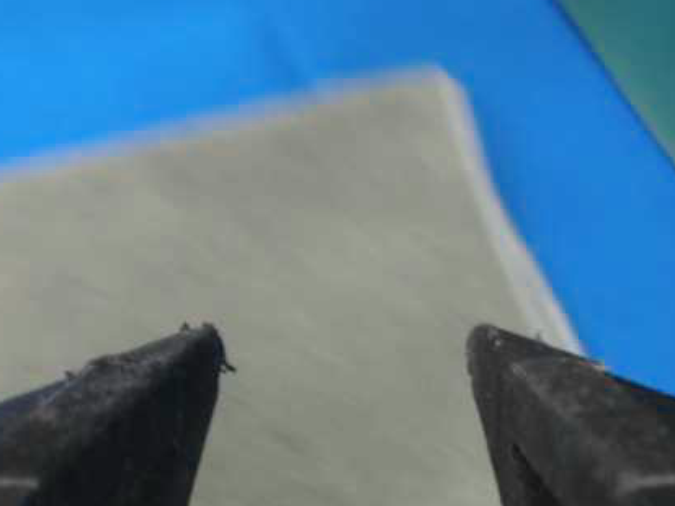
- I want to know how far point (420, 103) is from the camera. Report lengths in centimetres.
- about 45.9 centimetres
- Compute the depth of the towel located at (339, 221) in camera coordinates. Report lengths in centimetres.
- about 42.3 centimetres
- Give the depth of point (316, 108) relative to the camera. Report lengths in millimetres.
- about 454 millimetres
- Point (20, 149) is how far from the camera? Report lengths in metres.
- about 0.452 metres
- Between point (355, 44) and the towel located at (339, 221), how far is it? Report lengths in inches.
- about 4.4 inches
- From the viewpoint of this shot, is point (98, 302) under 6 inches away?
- no
